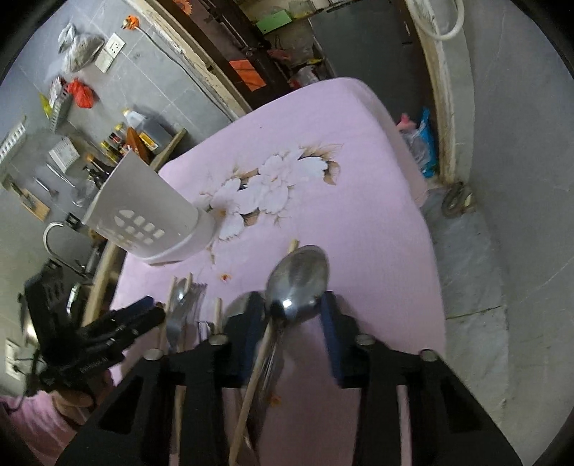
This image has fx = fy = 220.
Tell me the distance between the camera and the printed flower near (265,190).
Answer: roughly 223 mm
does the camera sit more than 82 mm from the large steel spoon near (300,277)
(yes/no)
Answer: yes
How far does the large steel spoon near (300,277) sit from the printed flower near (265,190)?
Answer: roughly 122 mm
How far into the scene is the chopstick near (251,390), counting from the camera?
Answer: roughly 113 mm
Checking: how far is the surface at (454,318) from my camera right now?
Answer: roughly 603 mm
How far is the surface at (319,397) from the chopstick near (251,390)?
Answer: roughly 43 mm
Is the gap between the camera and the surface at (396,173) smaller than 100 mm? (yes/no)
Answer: no
